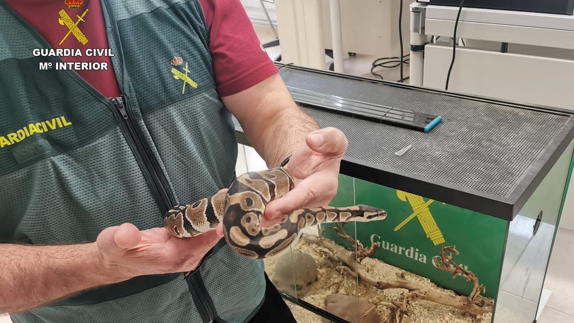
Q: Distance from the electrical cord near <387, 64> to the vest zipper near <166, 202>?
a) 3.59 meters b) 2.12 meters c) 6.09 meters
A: b
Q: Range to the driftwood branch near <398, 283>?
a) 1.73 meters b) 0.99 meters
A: a
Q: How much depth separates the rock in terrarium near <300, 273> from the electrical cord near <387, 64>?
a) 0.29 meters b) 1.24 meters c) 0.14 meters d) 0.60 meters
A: b
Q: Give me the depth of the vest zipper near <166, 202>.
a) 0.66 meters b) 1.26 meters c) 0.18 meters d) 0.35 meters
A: b
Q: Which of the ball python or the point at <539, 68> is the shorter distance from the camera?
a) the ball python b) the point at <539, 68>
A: a
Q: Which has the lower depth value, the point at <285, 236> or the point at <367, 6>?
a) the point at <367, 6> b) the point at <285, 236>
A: b
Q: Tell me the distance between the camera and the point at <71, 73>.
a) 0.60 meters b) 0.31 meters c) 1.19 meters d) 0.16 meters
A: c
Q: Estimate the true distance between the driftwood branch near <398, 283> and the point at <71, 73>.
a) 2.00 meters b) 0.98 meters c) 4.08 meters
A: b
